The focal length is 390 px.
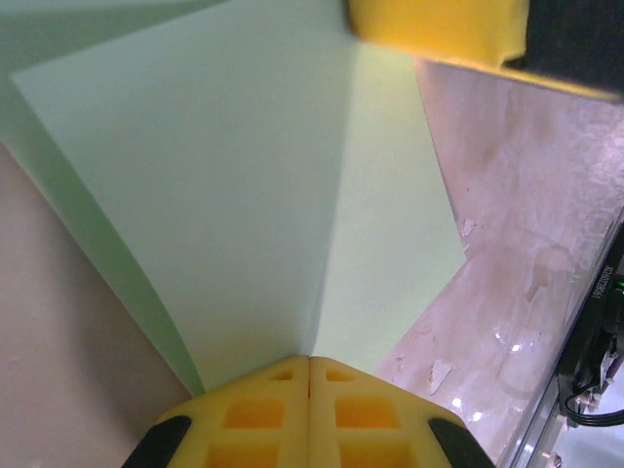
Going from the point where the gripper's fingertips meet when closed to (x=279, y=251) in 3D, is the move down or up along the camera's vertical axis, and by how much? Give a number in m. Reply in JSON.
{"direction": "up", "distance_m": 0.031}

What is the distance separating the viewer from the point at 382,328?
0.12 meters

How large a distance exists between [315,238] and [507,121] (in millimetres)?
115

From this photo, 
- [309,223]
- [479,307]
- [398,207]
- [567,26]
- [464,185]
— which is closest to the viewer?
[567,26]

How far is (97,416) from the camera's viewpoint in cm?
6.4

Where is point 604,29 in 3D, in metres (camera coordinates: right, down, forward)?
(0.051, -0.036, 0.065)

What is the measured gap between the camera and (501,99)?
0.500 feet

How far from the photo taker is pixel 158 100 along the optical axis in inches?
2.54

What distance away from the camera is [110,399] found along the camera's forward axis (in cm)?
6.5

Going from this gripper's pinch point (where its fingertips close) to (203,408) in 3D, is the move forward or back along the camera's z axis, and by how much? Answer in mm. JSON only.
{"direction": "back", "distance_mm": 26}

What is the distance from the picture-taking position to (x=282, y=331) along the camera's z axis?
90 millimetres

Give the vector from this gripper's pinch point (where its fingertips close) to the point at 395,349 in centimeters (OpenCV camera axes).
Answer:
(2.8, 0.2, 2.9)

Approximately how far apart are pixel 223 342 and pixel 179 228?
0.03 meters

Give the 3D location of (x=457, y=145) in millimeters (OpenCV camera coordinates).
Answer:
(53, -32, 133)

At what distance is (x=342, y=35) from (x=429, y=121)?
0.143ft

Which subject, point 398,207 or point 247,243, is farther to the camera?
point 398,207

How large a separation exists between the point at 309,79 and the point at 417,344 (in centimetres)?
9.4

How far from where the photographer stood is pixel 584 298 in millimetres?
293

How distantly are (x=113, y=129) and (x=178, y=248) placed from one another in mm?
23

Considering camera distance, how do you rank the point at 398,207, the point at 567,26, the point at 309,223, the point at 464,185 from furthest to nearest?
the point at 464,185 > the point at 398,207 > the point at 309,223 > the point at 567,26

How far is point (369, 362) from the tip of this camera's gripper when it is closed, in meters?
0.03

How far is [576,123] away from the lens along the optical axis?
0.22 m

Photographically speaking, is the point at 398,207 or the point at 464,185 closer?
the point at 398,207

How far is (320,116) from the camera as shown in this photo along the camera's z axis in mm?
89

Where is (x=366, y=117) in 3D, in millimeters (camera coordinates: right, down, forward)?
(16, -31, 100)

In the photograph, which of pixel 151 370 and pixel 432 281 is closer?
pixel 151 370
